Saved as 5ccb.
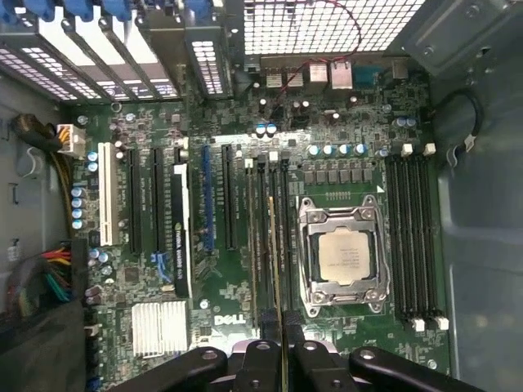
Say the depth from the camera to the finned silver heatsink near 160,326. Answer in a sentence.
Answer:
The finned silver heatsink near 160,326 appears at a camera distance of 10.5 in.
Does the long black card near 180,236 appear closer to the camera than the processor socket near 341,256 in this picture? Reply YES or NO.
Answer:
YES
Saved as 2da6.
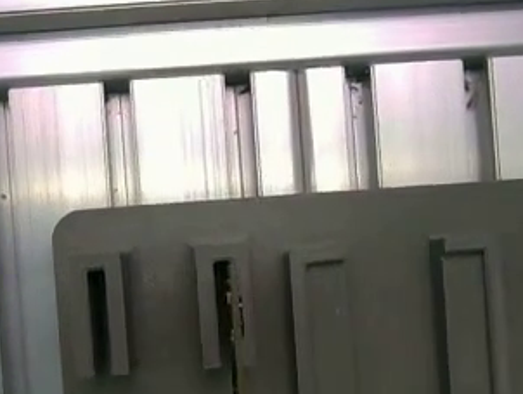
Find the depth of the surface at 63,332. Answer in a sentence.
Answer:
The surface at 63,332 has a depth from the camera of 8.1 in.
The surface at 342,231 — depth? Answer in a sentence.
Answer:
Judging by eye, the surface at 342,231 is 8.6 in from the camera.
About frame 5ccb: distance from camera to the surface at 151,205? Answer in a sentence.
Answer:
The surface at 151,205 lies at roughly 11.0 in from the camera.
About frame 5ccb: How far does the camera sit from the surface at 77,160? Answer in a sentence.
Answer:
The camera sees the surface at 77,160 at a depth of 11.0 in.
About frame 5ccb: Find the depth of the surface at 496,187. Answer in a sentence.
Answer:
Seen from the camera, the surface at 496,187 lies at a depth of 8.9 in.
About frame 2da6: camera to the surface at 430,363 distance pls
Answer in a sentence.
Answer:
Judging by eye, the surface at 430,363 is 8.6 in from the camera.
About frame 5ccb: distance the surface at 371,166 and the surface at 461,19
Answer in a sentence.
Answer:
Between the surface at 371,166 and the surface at 461,19, the distance is 5.0 in.
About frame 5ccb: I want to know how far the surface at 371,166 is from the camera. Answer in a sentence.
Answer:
The surface at 371,166 lies at roughly 11.3 in from the camera.
